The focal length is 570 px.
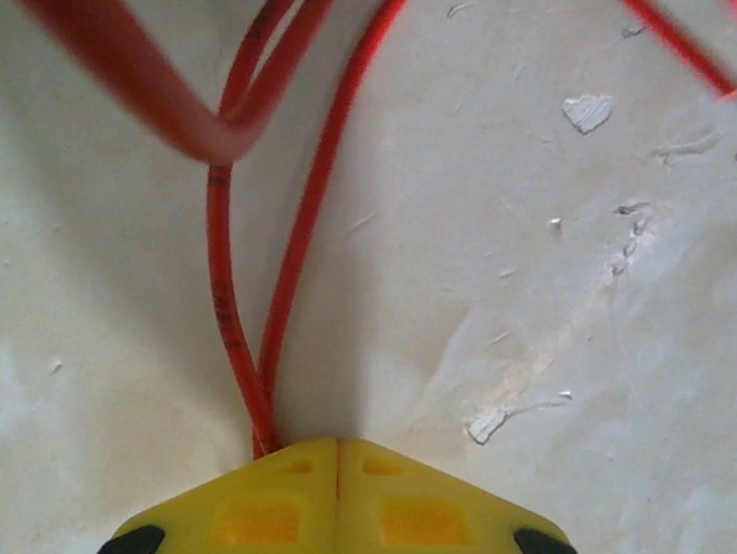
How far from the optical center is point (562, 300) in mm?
97

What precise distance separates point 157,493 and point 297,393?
1.13 inches

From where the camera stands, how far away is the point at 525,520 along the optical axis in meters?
0.068

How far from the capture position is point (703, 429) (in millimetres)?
102

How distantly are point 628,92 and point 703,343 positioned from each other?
0.045 meters

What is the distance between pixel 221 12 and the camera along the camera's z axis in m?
0.088

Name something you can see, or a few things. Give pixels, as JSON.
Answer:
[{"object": "thin curly red wire", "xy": [316, 201]}]

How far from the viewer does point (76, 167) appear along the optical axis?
87mm

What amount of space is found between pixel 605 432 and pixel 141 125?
93 mm

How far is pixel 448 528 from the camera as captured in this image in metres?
0.073

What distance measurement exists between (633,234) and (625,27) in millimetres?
34

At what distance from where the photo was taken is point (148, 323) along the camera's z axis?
0.295ft

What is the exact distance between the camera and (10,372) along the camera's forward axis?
88 mm

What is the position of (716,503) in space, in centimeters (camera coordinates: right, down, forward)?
(6.1, 3.9, 10.3)

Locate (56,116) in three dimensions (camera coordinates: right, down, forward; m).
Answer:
(-0.050, -0.026, 0.086)
